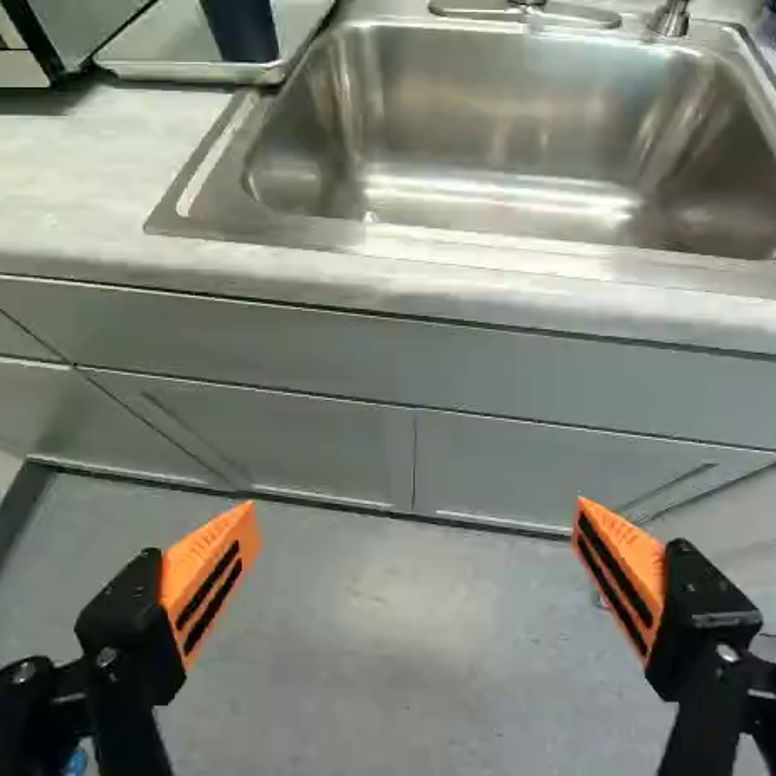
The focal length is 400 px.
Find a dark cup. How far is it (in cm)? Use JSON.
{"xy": [242, 27], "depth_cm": 42.9}
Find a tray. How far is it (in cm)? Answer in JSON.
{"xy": [170, 41], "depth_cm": 51.2}
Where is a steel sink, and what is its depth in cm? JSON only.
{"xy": [531, 252], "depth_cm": 32.1}
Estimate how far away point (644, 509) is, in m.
0.716
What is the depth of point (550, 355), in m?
0.359
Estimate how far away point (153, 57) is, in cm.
49.0
